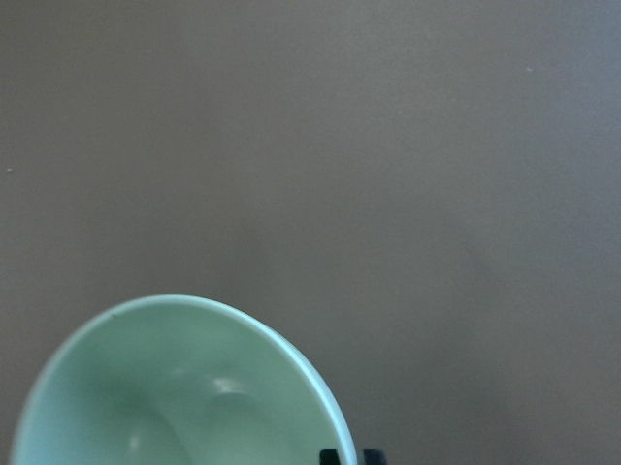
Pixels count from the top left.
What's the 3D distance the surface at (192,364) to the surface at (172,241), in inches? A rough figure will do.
3
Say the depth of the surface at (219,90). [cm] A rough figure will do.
27
